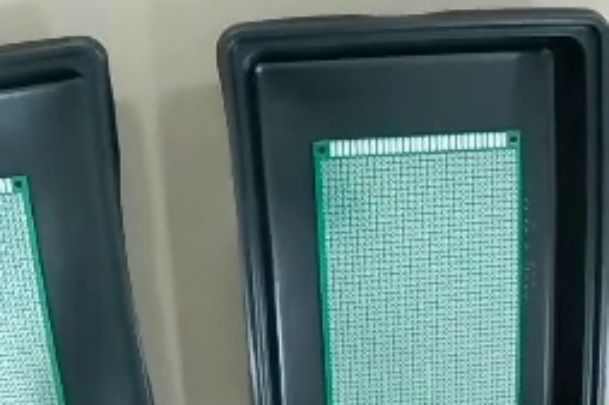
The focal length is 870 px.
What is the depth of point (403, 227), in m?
0.327
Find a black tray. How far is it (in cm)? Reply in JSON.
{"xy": [340, 78], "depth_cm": 31.1}
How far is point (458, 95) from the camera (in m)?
0.314
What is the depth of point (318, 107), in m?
0.314
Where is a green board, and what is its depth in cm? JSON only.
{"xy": [420, 213], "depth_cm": 32.6}
